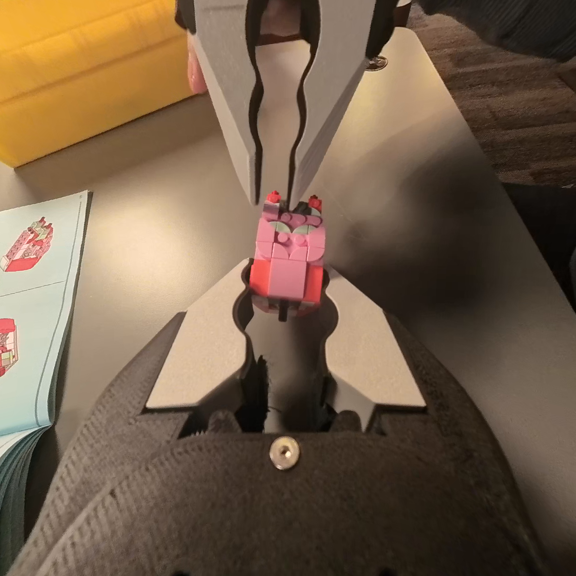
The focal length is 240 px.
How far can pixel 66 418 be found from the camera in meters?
0.147

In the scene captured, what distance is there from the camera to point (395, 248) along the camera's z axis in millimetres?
178

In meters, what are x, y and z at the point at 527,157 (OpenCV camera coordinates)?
(1.055, -0.573, 1.065)

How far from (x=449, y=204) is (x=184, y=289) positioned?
21.4cm

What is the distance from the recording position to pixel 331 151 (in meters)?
0.225

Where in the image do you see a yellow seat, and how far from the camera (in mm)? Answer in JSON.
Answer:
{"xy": [78, 71], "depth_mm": 214}

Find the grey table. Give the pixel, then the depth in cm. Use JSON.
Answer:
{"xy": [156, 237], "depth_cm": 20.0}

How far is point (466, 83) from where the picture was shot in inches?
51.35

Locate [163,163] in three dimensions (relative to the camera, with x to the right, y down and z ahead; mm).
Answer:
(-122, -122, 237)

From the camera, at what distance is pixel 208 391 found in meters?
0.065

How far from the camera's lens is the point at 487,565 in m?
0.038

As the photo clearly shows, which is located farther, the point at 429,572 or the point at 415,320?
the point at 415,320

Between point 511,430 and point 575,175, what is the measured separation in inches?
58.87

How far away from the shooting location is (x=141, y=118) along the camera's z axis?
0.271 m

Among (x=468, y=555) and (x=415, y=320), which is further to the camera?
(x=415, y=320)

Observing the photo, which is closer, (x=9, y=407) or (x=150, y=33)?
(x=9, y=407)

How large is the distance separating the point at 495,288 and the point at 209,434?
19.0 cm

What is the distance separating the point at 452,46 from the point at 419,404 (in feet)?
7.412

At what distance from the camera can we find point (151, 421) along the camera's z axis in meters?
0.059
